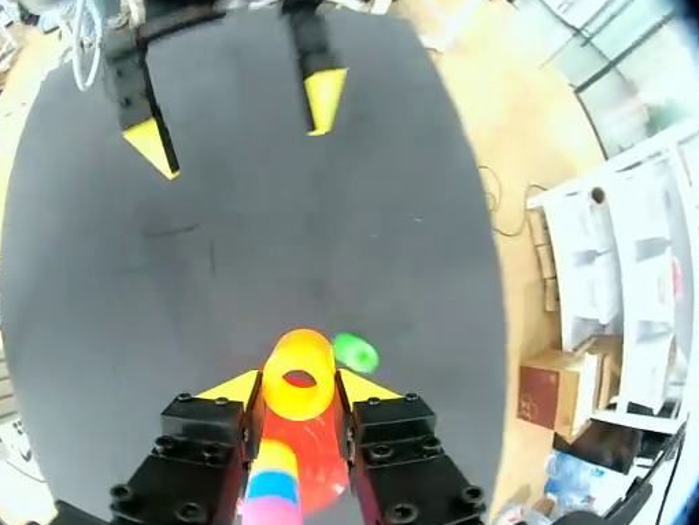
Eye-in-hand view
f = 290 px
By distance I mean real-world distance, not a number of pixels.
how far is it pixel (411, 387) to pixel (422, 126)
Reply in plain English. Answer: Looks like 31.6 cm.
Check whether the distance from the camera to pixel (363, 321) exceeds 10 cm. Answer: Yes.
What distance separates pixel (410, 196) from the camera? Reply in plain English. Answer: Roughly 32.1 cm from the viewpoint.
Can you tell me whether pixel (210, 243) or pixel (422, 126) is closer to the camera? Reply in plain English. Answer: Pixel (210, 243) is nearer.
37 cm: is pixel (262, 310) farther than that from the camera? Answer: No.
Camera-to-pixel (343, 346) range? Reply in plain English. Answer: That's 24.8 cm.
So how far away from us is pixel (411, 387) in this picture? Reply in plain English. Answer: About 29.5 cm.
